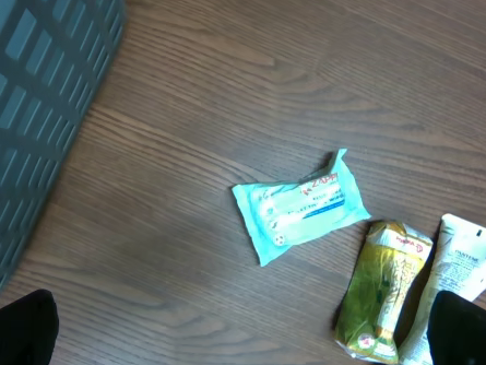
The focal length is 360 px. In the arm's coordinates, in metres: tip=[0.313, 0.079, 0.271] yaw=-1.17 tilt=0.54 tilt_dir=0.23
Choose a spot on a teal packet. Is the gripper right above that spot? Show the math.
Teal packet: at (293, 211)
Where the gripper would land: (208, 239)
Error right in the picture ≈ 0.081 m
Error up in the picture ≈ 0.030 m
Picture right, in the arm's axes = (cos(yaw), sin(yaw)) = (cos(-1.17), sin(-1.17)) = (0.390, -0.921)
Picture up, in the arm's axes = (-sin(yaw), cos(yaw)) = (0.921, 0.390)
Move = error right · picture right + error up · picture up = 0.081 · (0.390, -0.921) + 0.030 · (0.921, 0.390) = (0.059, -0.063) m
Goal = tip + move = (0.313, 0.079) + (0.059, -0.063) = (0.372, 0.016) m
Distance to move = √(0.059² + (-0.063)²) = 0.086 m
Lined up (within 0.02 m)? 0.086 ≥ 0.02, so no
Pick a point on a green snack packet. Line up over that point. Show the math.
Green snack packet: at (396, 248)
Where the gripper would land: (208, 239)
Error right in the picture ≈ 0.181 m
Error up in the picture ≈ -0.005 m
Picture right, in the arm's axes = (cos(yaw), sin(yaw)) = (cos(-1.17), sin(-1.17)) = (0.390, -0.921)
Picture up, in the arm's axes = (-sin(yaw), cos(yaw)) = (0.921, 0.390)
Move = error right · picture right + error up · picture up = 0.181 · (0.390, -0.921) + (-0.005) · (0.921, 0.390) = (0.066, -0.169) m
Goal = tip + move = (0.313, 0.079) + (0.066, -0.169) = (0.379, -0.090) m
Distance to move = √(0.066² + (-0.169)²) = 0.181 m
Lined up before moving (within 0.02 m)? 0.181 ≥ 0.02, so no
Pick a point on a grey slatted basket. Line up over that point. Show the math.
Grey slatted basket: at (1, 53)
Where the gripper would land: (208, 239)
Error right in the picture ≈ -0.111 m
Error up in the picture ≈ 0.107 m
Picture right, in the arm's axes = (cos(yaw), sin(yaw)) = (cos(-1.17), sin(-1.17)) = (0.390, -0.921)
Picture up, in the arm's axes = (-sin(yaw), cos(yaw)) = (0.921, 0.390)
Move = error right · picture right + error up · picture up = -0.111 · (0.390, -0.921) + 0.107 · (0.921, 0.390) = (0.055, 0.144) m
Goal = tip + move = (0.313, 0.079) + (0.055, 0.144) = (0.368, 0.223) m
Distance to move = √(0.055² + 0.144²) = 0.154 m
Lined up before moving (within 0.02 m)? 0.154 ≥ 0.02, so no
